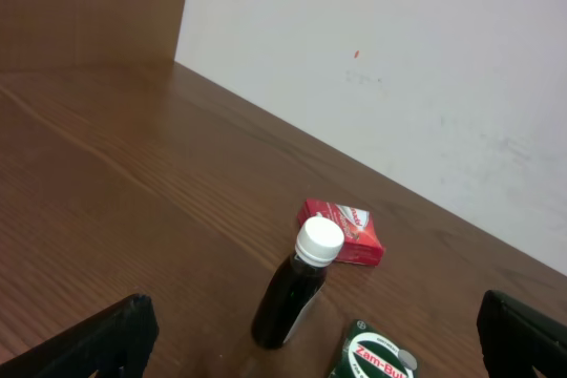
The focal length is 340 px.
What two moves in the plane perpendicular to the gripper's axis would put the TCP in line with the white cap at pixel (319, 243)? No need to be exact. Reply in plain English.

The in-plane displacement from the gripper axis to the white cap at pixel (319, 243) amounts to 1 centimetre right and 5 centimetres down.

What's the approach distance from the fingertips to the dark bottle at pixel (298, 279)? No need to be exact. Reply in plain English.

To be level with the dark bottle at pixel (298, 279), the gripper must still advance 11 centimetres.

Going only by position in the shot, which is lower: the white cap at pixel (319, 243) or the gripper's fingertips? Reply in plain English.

In the shot, the gripper's fingertips appear lower than the white cap at pixel (319, 243).

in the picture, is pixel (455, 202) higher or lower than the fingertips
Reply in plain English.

Pixel (455, 202) is higher in the picture.

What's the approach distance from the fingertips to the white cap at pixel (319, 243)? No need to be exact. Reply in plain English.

To be level with the white cap at pixel (319, 243), the gripper must still advance 11 centimetres.

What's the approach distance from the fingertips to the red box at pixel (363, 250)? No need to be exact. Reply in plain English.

To be level with the red box at pixel (363, 250), the gripper must still advance 24 centimetres.

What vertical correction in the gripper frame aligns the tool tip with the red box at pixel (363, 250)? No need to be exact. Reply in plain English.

The up/down move of the end effector in its own frame that lines it up with the red box at pixel (363, 250) is 15 centimetres down.

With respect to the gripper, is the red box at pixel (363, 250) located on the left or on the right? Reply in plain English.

To bring the tool in line with the red box at pixel (363, 250), nudge it right.

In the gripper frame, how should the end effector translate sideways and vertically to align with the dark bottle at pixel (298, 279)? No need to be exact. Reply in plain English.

The in-plane displacement from the gripper axis to the dark bottle at pixel (298, 279) amounts to 1 centimetre to the left and 8 centimetres down.

